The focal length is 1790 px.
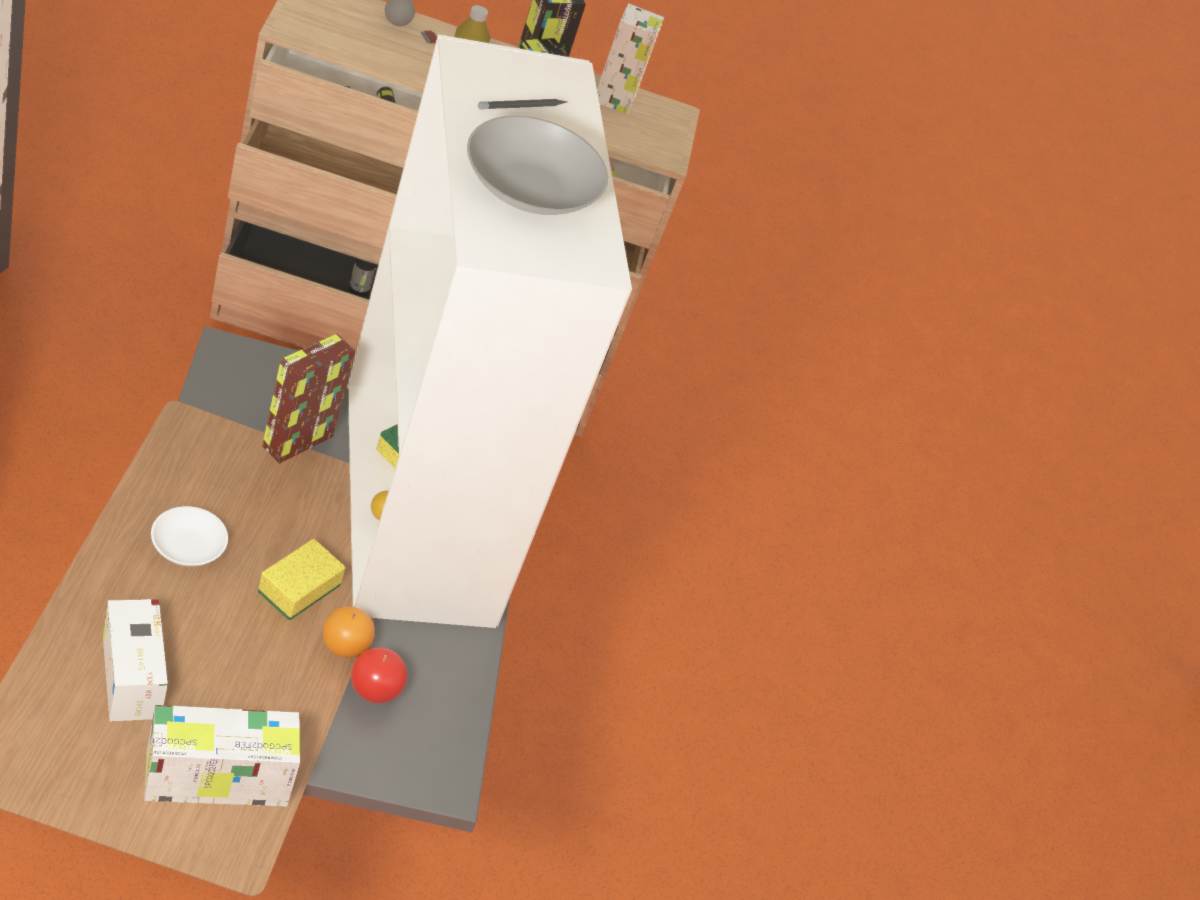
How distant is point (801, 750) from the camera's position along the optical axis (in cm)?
340.9

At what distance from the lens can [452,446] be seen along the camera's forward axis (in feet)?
6.868

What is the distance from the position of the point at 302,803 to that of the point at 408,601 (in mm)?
872

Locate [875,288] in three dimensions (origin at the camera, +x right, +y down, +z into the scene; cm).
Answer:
(68.5, -40.1, 445.5)

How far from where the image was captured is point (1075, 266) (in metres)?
4.767

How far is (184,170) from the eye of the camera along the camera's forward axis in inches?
158.65

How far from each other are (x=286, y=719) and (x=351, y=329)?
1581mm

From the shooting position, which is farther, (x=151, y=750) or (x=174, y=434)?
(x=174, y=434)

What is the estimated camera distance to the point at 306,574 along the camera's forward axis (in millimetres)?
2287

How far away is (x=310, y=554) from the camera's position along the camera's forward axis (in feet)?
7.580

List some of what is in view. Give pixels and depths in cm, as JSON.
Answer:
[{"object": "bowl", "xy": [189, 536], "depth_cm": 232.2}, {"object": "box", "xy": [307, 397], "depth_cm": 238.4}]

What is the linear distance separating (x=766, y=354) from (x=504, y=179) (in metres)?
2.222

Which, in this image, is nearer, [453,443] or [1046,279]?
[453,443]

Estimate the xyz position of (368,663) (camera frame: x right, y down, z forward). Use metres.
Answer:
(-0.284, 0.262, 2.201)

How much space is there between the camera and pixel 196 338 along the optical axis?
369.1cm

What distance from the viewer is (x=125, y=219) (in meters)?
3.870

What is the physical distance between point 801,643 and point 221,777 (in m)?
1.764
